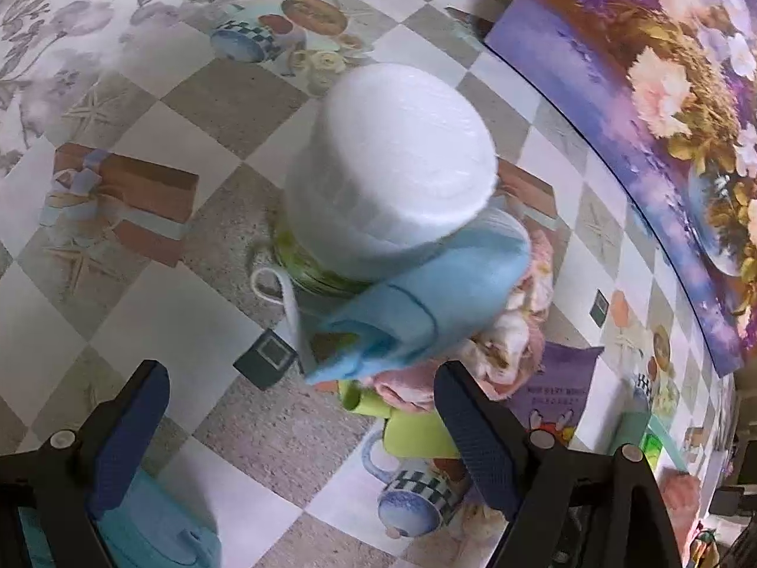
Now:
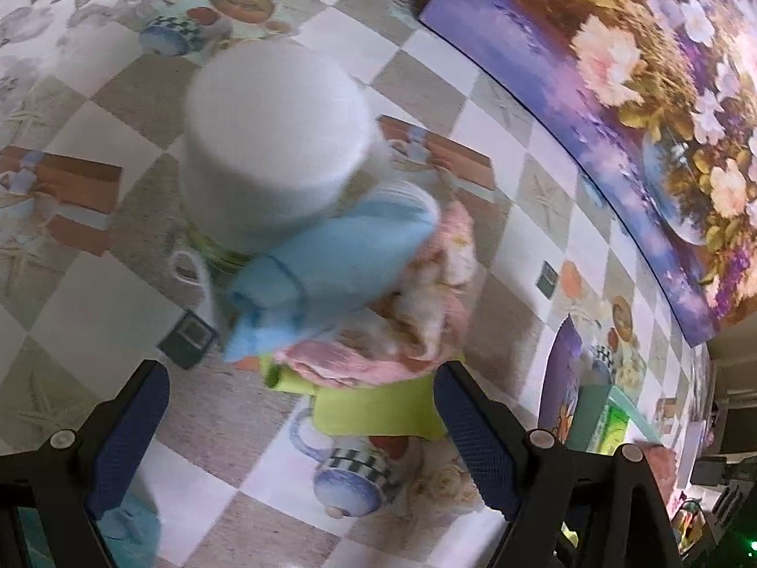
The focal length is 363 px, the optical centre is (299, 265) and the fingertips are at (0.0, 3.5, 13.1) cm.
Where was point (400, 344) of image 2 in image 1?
[486, 368]
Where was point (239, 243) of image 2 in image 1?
[350, 267]
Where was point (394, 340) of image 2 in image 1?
[481, 364]
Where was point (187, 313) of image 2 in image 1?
[266, 331]
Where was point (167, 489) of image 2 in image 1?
[229, 508]
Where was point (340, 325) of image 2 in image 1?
[443, 352]
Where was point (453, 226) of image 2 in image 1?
[538, 254]
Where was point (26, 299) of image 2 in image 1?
[86, 306]
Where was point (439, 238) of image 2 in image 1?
[528, 269]
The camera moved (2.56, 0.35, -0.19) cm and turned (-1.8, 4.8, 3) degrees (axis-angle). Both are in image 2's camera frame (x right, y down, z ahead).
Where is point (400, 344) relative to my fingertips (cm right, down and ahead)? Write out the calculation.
Match in image 1: (486, 368)
Lens distortion: too large to triangulate
Depth ≈ 12.6 cm
Right of the camera ≈ 3.7 cm
Down from the camera ≈ 2.9 cm
Offset = (right, down, depth) − fingertips = (3.7, 2.9, 12.6) − (0.0, 3.5, 13.1) = (3.7, -0.6, -0.5) cm
Between the fingers? maybe
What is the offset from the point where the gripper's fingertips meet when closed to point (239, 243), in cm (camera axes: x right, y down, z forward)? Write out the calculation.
Match in image 1: (350, 267)
Lens distortion: small
With the camera's turn undone = (350, 267) rotated by (1.8, -4.8, -3) degrees = (319, 254)
Disparity in x = 319 − 239 = 80 px
Pixels from centre = 319 − 299 = 20 px
Depth = (focal length × move right − pixels from centre × move ahead) / disparity = (363 × 2.56 − 20 × (-0.19)) / 80 = (929.28 − (-3.8)) / 80 = 933.08 / 80 = 11.7 cm
Right of the camera = (x − centre x) × depth / focal length = (239 − 299) × 11.7 / 363 = -1.9 cm
Down from the camera = (y − centre y) × depth / focal length = (243 − 265) × 11.7 / 363 = -0.7 cm
Offset = (right, down, depth) − fingertips = (-1.9, -0.7, 11.7) − (0.0, 3.5, 13.1) = (-1.9, -4.2, -1.4) cm
Between the fingers? no
